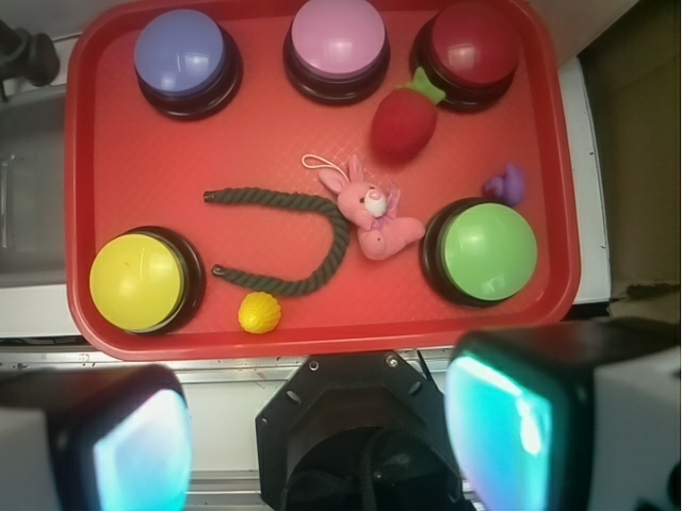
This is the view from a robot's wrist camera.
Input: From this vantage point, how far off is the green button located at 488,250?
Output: 249 mm
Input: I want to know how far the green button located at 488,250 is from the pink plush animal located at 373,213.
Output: 87 mm
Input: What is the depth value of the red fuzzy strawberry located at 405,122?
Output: 244 mm
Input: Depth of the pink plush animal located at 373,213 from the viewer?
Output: 251 mm
